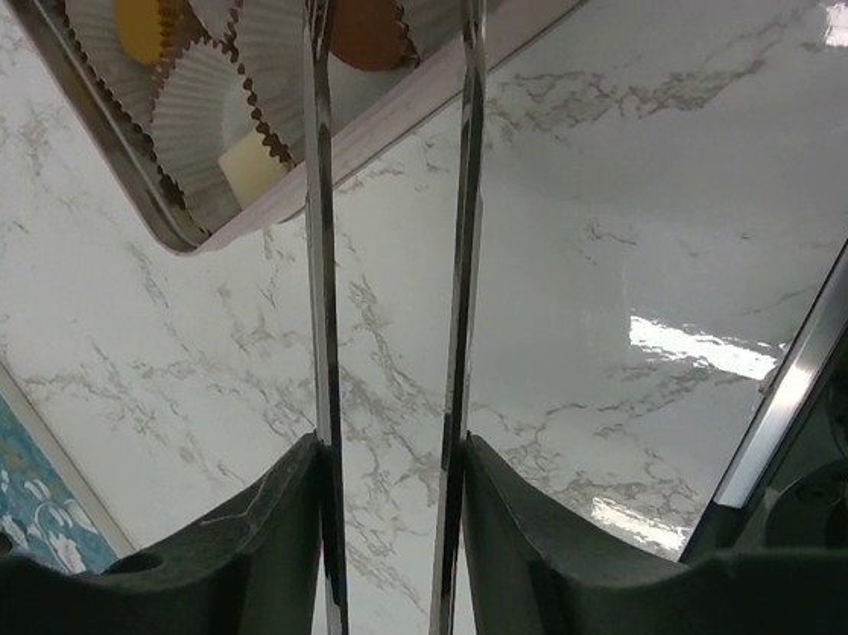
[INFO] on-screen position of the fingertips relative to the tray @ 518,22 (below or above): below
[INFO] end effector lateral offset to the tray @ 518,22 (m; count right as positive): 0.038
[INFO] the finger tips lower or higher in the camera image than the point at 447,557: higher
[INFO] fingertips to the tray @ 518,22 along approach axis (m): 0.112
